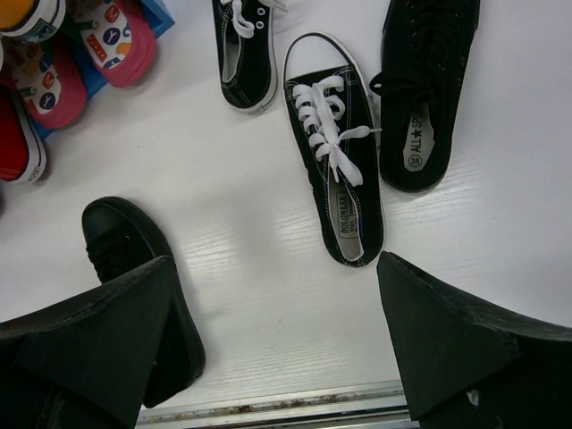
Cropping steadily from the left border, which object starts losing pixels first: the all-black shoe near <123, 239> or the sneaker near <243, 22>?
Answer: The all-black shoe.
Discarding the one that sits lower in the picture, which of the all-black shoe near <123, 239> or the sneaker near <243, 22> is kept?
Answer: The sneaker.
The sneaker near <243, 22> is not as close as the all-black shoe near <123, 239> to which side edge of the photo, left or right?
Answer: Left.
